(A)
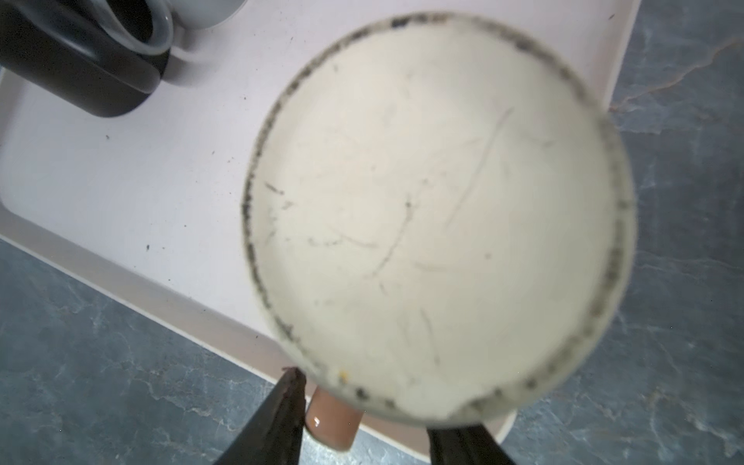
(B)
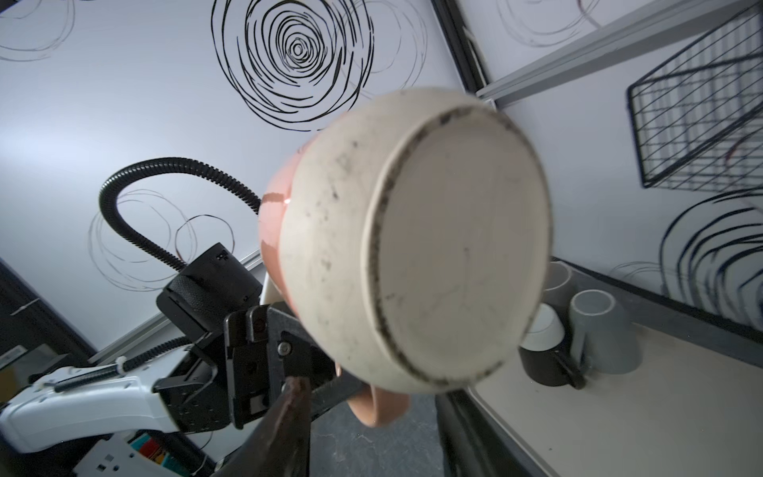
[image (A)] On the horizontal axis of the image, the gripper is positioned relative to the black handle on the right.
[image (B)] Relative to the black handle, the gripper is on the left.
